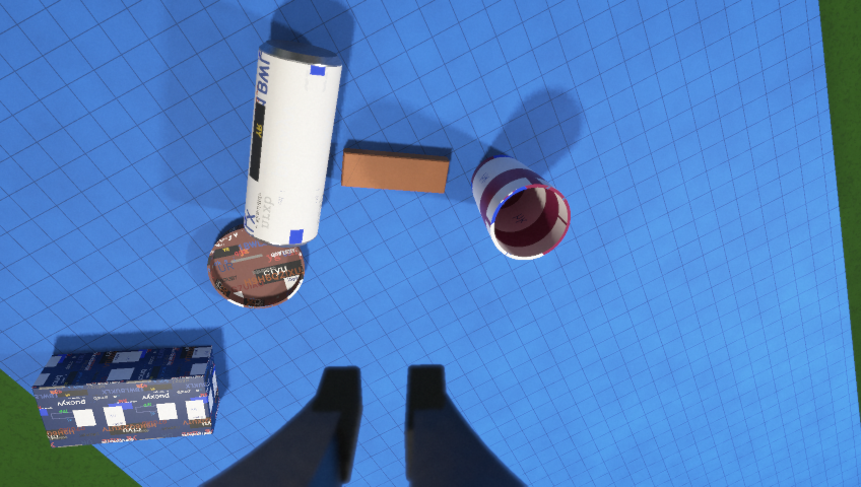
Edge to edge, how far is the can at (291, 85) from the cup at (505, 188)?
11.3 cm
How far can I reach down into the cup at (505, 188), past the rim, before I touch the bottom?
7.9 cm
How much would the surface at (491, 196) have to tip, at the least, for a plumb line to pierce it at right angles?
87 degrees
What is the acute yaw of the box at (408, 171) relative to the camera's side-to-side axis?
8 degrees
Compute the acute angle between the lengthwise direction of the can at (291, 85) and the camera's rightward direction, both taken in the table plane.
77 degrees
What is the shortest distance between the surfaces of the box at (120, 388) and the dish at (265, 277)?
5.3 cm
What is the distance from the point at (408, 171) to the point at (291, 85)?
11.6 cm
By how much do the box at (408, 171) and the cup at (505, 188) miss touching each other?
2.2 cm
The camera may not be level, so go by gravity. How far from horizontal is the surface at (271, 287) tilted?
0 degrees
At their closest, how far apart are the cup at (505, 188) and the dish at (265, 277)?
14.4 cm
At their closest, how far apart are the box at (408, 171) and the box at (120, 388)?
18.5 cm
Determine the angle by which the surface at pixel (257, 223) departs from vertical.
51 degrees
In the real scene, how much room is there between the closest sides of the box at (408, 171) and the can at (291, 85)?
1.4 cm
